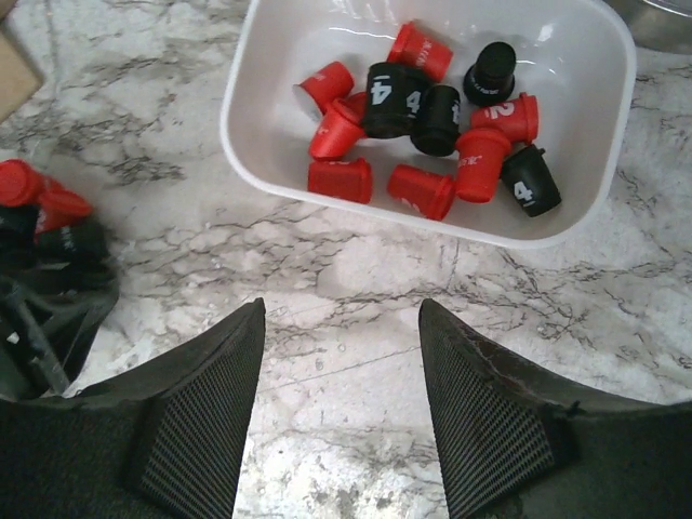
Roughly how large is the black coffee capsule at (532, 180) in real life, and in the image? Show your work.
True size: about 4.6 cm
Edge pixels: (515, 154), (551, 209)
Apparent size = sqrt((551 - 515)^2 + (209 - 154)^2) = 66 px
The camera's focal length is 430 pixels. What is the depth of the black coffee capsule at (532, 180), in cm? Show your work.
Depth = focal length * true size / apparent size = 430 * 4.6 / 66 = 30.0 cm
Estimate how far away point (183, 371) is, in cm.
8.6
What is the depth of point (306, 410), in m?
0.323
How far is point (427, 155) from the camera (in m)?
0.319
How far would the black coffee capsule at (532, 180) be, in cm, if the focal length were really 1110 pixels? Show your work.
Depth = focal length * true size / apparent size = 1110 * 4.6 / 66 = 77.4 cm
